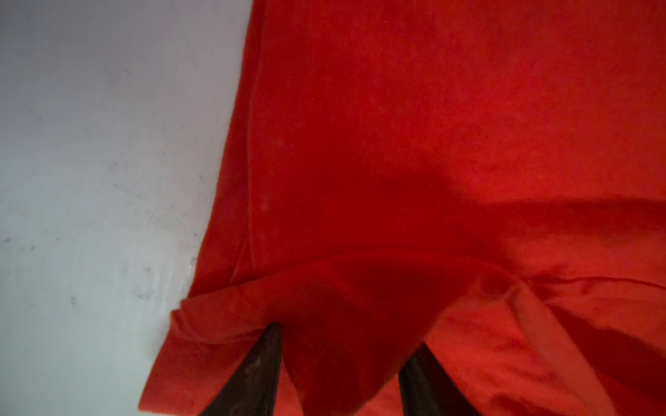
I'd like to know the distance between the spot at pixel (94, 161) and the spot at pixel (189, 76). In centimeters, please. A rough figure will do.

roughly 5cm

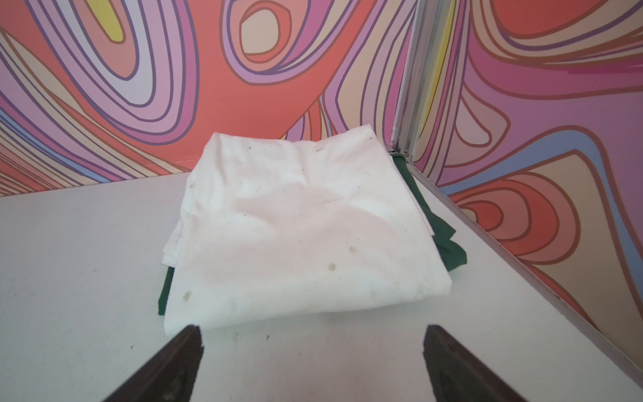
I'd like to know the distance between the spot at pixel (58, 57) and the spot at pixel (29, 236). In centimeters, please. A rough figure will do.

roughly 22cm

